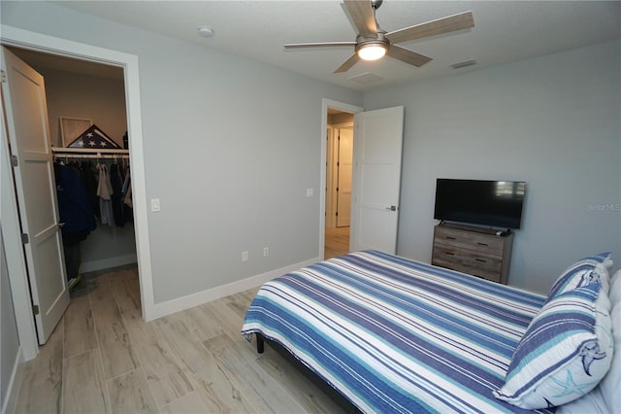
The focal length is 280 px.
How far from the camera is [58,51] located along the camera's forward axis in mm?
2041

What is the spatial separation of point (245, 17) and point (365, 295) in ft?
7.42

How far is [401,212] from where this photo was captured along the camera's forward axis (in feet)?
13.6

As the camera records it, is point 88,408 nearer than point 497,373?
No

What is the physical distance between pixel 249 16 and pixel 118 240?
139 inches

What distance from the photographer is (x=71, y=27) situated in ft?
6.80

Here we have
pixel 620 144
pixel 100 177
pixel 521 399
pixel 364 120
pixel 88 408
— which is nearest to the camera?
pixel 521 399

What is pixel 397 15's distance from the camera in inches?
81.7

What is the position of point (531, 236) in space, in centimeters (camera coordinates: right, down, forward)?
(243, 33, 305)

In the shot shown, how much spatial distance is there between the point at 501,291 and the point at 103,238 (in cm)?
465

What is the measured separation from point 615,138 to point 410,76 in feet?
6.88

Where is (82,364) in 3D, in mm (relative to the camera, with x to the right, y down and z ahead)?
(-1673, 1159, 2037)

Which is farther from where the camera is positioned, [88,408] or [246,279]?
[246,279]

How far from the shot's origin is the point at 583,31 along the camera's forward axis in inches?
91.4

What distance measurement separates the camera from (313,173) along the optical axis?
3.87 m

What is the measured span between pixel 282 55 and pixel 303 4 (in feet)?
3.29

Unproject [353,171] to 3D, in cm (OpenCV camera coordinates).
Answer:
(70, -58, 451)

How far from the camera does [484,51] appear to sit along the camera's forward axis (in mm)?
2723

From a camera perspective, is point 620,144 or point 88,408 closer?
point 88,408

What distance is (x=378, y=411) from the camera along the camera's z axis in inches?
49.8

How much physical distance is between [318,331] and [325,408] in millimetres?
553

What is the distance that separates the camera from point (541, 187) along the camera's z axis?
2971 mm

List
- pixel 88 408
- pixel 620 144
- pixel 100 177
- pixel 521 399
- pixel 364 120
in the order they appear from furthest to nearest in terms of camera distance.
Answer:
pixel 364 120 → pixel 100 177 → pixel 620 144 → pixel 88 408 → pixel 521 399
